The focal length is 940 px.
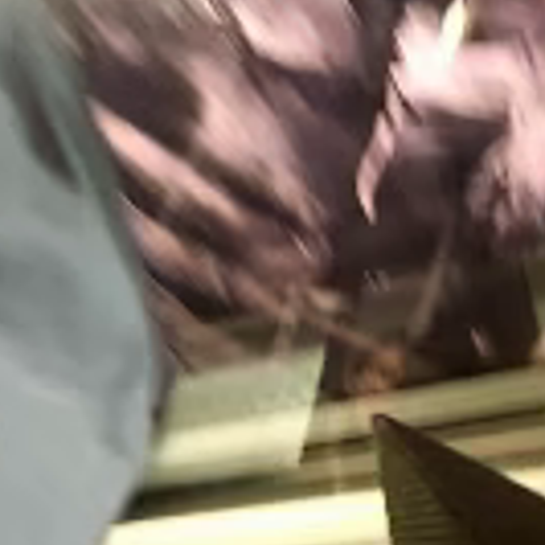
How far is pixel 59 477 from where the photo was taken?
15.20 inches

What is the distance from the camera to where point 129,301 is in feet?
1.051

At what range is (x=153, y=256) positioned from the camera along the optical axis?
307 mm

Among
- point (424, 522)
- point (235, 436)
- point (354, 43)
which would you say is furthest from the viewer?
point (235, 436)

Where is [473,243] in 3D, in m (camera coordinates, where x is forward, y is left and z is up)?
(0.288, -0.059, 0.008)

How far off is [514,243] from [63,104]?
0.138 meters

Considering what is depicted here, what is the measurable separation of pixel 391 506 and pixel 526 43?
5.02 inches

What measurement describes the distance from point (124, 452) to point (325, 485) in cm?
8.0

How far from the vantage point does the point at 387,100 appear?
264 mm

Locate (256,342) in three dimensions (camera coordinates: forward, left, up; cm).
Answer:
(32.4, 0.6, -2.4)

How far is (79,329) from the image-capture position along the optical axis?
33.2 centimetres

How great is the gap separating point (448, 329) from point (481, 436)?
5.0cm

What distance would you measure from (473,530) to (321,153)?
0.147m

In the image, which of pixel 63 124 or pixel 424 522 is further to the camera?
pixel 63 124

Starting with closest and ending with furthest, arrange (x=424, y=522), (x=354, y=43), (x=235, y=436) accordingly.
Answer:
(x=424, y=522) < (x=354, y=43) < (x=235, y=436)

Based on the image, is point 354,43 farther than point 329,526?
No

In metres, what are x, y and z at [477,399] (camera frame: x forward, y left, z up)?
(0.327, -0.068, -0.043)

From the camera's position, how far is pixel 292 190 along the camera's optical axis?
28.5 cm

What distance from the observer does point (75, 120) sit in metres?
0.278

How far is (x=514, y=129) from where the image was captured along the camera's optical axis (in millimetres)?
265

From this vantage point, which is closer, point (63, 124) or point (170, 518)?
point (63, 124)

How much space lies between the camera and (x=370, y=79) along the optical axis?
0.261 metres

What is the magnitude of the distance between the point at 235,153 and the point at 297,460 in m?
0.135
